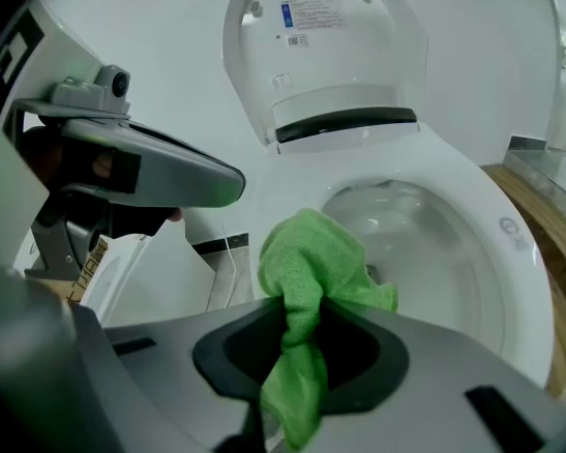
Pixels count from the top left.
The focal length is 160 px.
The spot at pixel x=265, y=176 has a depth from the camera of 0.270 m.
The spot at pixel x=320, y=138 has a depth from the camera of 0.261 m.
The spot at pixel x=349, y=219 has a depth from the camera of 0.363 m.
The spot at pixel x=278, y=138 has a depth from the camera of 0.285 m.
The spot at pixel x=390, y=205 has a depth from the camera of 0.324 m.
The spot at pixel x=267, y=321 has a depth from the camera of 0.080 m.
